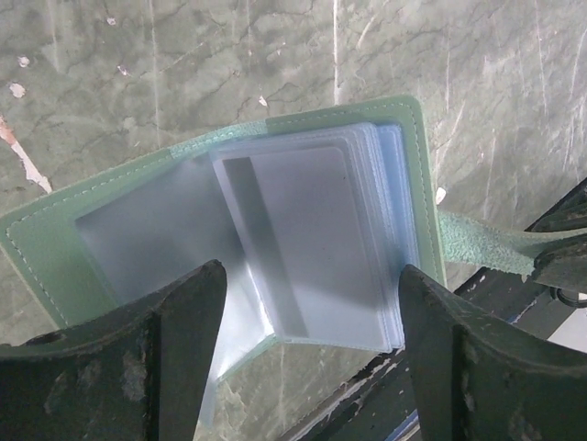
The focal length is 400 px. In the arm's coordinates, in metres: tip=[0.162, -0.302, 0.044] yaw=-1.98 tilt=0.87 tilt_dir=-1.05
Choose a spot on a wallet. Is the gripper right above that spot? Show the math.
Wallet: pixel (292, 197)
Going straight down, the gripper lands at: (309, 268)
Gap right in the image ≈ -0.007 m
Gap up in the image ≈ 0.028 m
Image right, in the arm's axes = (cos(yaw), sin(yaw)) = (cos(-1.98), sin(-1.98)) = (-0.398, -0.917)
Image up, in the arm's axes = (-sin(yaw), cos(yaw)) = (0.917, -0.398)
Move = gap right × image right + gap up × image up = -0.007 × (-0.398, -0.917) + 0.028 × (0.917, -0.398) = (0.028, -0.005) m
Target = tip + move = (0.162, -0.302) + (0.028, -0.005) = (0.190, -0.307) m
Distance to move = √(0.028² + (-0.005)²) = 0.028 m
Lined up (within 0.02 m)? 0.028 ≥ 0.02, so no
